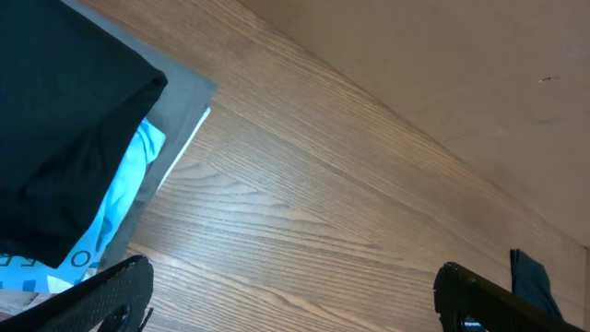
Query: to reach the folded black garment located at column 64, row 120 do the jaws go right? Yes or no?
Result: no
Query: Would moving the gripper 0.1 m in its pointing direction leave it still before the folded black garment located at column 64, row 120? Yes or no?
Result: yes
